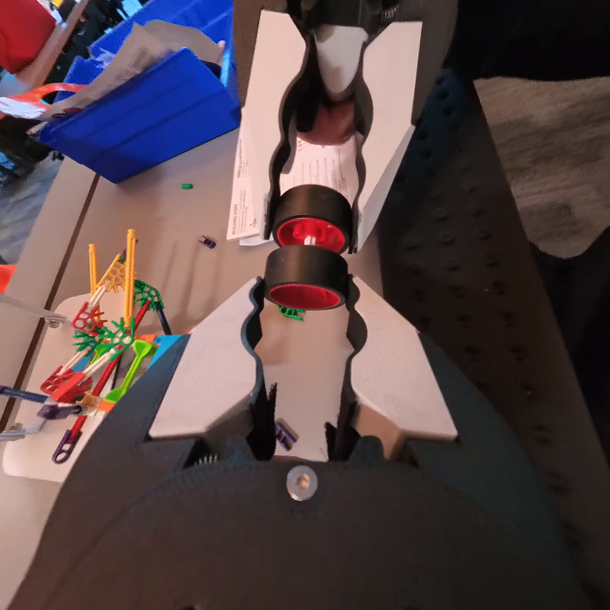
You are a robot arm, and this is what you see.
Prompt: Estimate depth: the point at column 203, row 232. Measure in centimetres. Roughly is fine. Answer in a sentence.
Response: The distance from the camera to the point at column 203, row 232 is 33 cm.

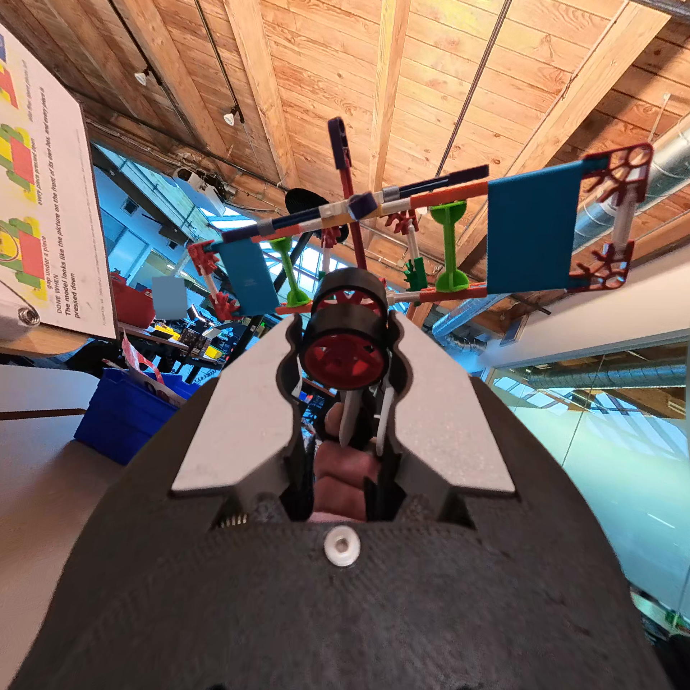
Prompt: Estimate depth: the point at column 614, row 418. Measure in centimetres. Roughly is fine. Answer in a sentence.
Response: The distance from the camera to the point at column 614, row 418 is 210 cm.

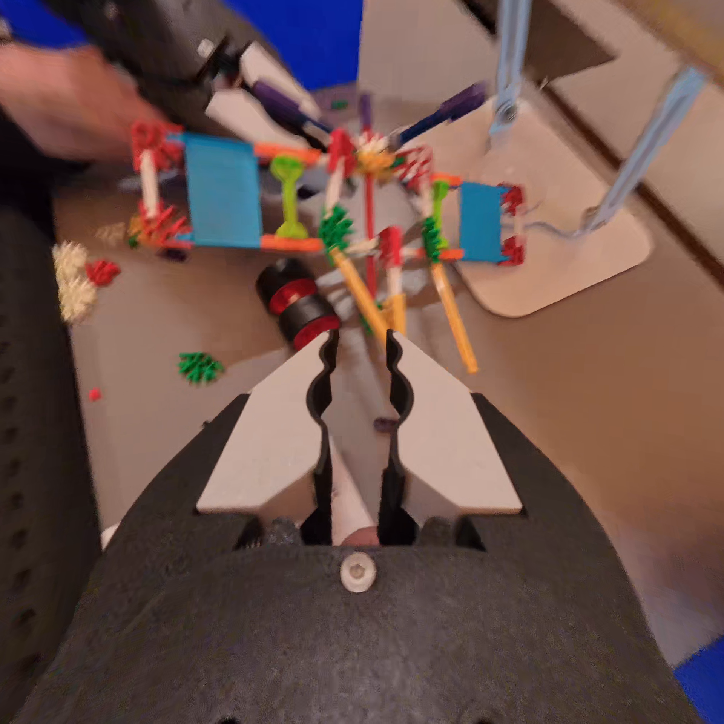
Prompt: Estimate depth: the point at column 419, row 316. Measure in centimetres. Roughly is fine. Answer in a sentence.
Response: The distance from the camera to the point at column 419, row 316 is 25 cm.

